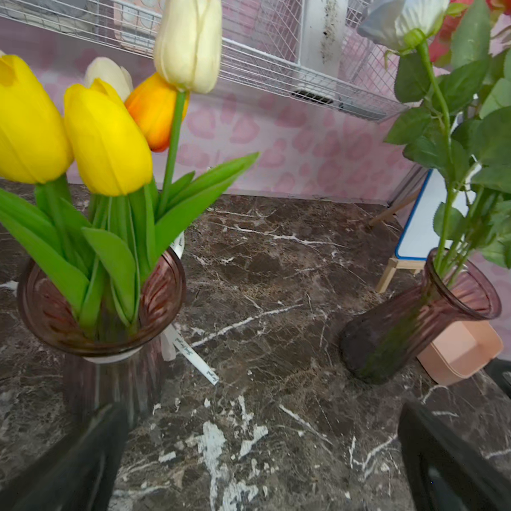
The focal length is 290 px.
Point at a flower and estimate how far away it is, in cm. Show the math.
Location: (190, 34)
Edges: (155, 42), (221, 47)
Span in the image = sqrt((221 - 155)**2 + (47 - 42)**2) = 66 px
Physical span ~ 3.2 cm
Distance = focal length * physical span / span in the image = 290 * 3.2 / 66 = 14.1 cm
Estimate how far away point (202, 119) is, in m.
0.529
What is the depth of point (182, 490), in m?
0.308
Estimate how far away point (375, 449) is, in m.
0.407
